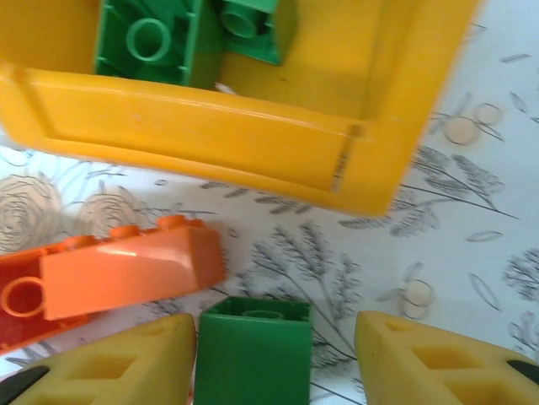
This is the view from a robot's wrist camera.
Query: What do the fingertips have to move, sideways, up/down and forward/back, to reach the green block at (253, 354)?
Result: left by 0.6 centimeters, down by 0.1 centimeters, back by 0.8 centimeters
Query: Q: in the end effector's frame, how should the end effector translate to align with the green lego at (261, 27)?
A) left by 0.4 centimeters, up by 7.9 centimeters
B) left by 0.4 centimeters, down by 7.9 centimeters
Result: A) left by 0.4 centimeters, up by 7.9 centimeters
Query: The yellow bin at (321, 130), relative to the gripper: left side or right side?
A) right
B) left
Result: A) right
Query: What is the projected distance from the fingertips to the yellow bin at (321, 130) along the approach direction?
Result: 1.1 centimeters
Query: Please estimate how far the green lego at (261, 27) lies ahead of the gripper tips along its pointing axis.
A) 5.8 centimeters
B) 8.5 centimeters
C) 12.3 centimeters
Result: A) 5.8 centimeters
